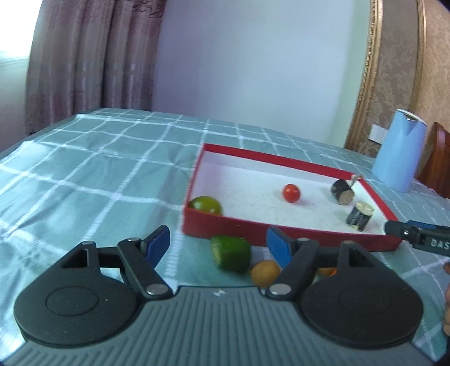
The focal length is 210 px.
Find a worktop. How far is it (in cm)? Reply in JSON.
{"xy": [84, 183], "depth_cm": 24.1}
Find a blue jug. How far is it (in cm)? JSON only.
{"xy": [398, 151], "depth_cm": 43.7}
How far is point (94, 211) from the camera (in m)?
0.20
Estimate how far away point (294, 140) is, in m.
0.63
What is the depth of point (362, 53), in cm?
77.5
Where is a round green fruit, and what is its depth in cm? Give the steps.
Location: (205, 205)
Edges: (189, 201), (221, 207)
Span in the image = √((221 − 189)² + (207 − 201)²) = 33 px
True span ≈ 3.2 cm
Distance = focal length × true span / span in the image = 210 × 3.2 / 33 = 20.4 cm
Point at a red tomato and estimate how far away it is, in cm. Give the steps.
Location: (290, 193)
Edges: (292, 184), (292, 203)
Span in the image = 203 − 184 = 19 px
True span ≈ 2.7 cm
Distance = focal length × true span / span in the image = 210 × 2.7 / 19 = 29.8 cm
